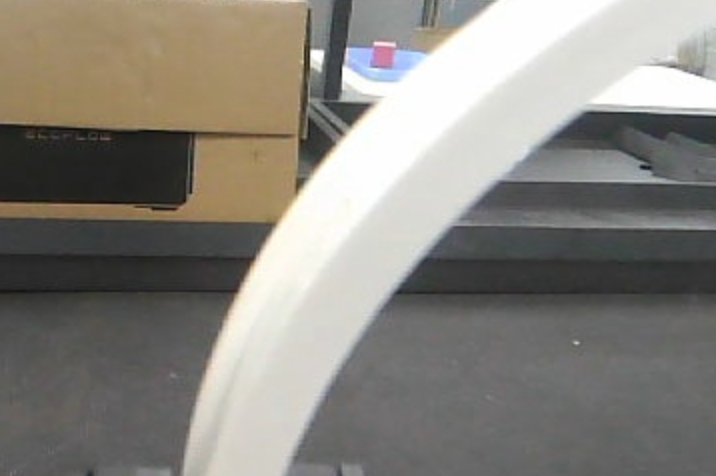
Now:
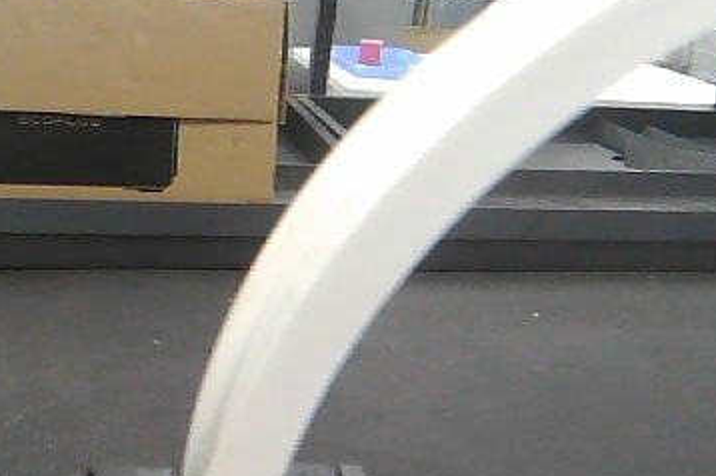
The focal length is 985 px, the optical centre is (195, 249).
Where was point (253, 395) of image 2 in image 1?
moved
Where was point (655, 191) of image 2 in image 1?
[690, 204]
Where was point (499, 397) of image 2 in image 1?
[541, 435]
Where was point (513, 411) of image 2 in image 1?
[557, 451]
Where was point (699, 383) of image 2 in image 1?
out of view
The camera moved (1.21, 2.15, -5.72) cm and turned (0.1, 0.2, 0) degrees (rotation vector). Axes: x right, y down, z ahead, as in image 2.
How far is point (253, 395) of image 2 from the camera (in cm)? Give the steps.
Same point in image 1: it moved, so can't triangulate
Estimated depth ≈ 8.4 cm
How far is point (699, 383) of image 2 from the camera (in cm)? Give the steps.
Same point in image 1: out of view, so can't triangulate
Estimated depth ≈ 87.6 cm
